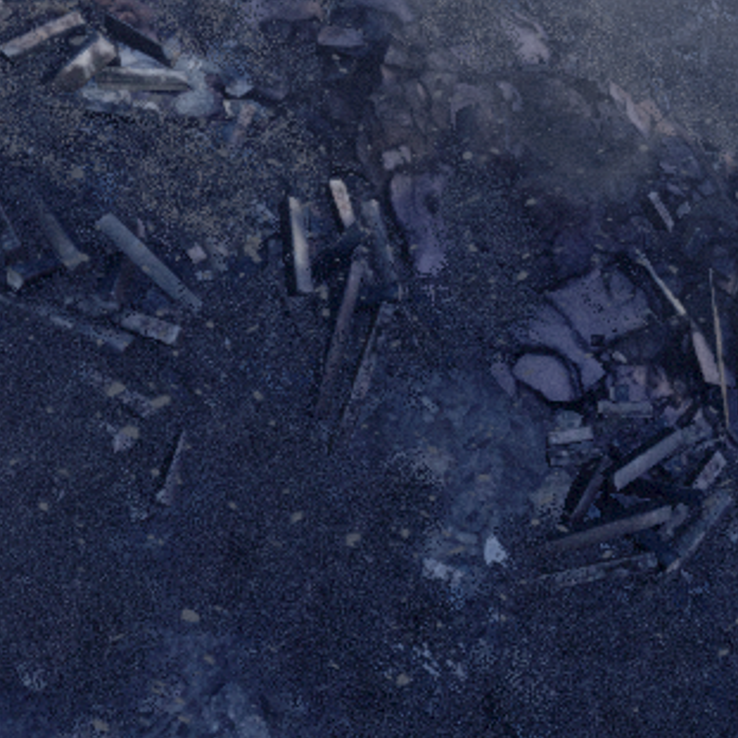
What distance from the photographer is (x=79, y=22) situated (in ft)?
26.9

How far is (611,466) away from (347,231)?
12.1ft

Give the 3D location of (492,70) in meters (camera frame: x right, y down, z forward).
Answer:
(1.63, -3.86, 9.66)

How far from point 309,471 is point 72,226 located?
3.22 m

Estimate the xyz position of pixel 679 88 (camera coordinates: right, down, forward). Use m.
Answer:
(4.59, -4.12, 10.66)

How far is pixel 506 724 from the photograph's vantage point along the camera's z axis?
22.2 ft

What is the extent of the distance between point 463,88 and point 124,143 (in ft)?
13.1

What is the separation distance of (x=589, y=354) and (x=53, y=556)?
5683 mm

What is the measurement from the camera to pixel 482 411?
8055 millimetres

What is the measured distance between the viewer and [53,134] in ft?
24.9

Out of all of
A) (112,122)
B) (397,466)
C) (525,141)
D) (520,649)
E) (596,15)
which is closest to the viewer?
(520,649)

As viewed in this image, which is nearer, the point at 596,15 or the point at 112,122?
the point at 112,122

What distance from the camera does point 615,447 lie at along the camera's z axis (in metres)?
8.18

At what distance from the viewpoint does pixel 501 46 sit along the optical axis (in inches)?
398

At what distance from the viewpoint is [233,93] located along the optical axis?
347 inches

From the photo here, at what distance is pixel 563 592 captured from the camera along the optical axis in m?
7.24

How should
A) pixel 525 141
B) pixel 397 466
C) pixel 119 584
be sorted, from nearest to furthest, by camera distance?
pixel 119 584
pixel 397 466
pixel 525 141

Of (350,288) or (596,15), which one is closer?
(350,288)

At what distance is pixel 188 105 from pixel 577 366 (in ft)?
16.9

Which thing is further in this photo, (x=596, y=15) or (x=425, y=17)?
(x=596, y=15)

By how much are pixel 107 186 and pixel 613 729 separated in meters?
7.21

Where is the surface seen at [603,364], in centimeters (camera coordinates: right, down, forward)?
(277, -6, 859)

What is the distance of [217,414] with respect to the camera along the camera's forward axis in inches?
274
